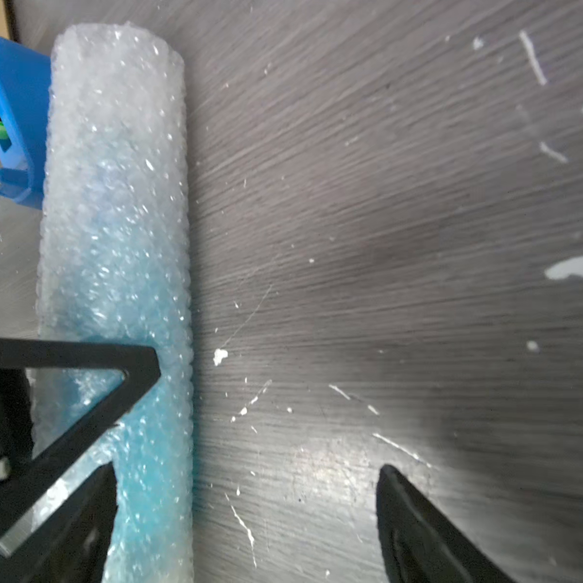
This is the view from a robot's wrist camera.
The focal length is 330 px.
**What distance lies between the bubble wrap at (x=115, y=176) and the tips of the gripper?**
5.4 inches

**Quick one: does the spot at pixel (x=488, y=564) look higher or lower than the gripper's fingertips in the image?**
lower

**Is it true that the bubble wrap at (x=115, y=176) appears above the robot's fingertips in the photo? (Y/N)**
Y

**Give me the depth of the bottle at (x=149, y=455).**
6.0 inches

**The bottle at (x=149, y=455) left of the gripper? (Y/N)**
Y

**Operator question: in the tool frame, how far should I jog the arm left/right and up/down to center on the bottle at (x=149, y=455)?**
2.0 inches to the left; 1.7 inches down

